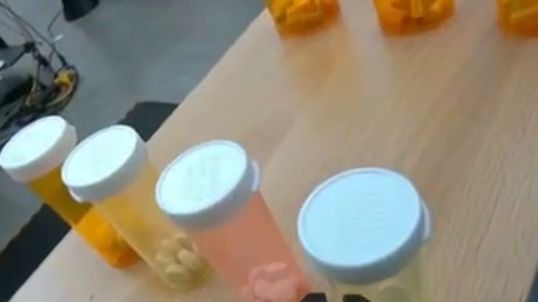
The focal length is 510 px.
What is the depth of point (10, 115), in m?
2.745
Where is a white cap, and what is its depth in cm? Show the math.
Pixel: (363, 215)
Opposite edges: (302, 246), (423, 205)
Size in pixels = √((423 - 302)² + (246 - 205)²) = 128 px
Actual size ≈ 2.6 cm
Distance from the camera = focal length · actual size / size in pixels = 510 · 2.6 / 128 = 10.4 cm
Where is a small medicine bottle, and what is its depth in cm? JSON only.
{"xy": [109, 173], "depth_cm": 14.6}
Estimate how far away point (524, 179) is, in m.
0.172
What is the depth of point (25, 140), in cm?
17.5
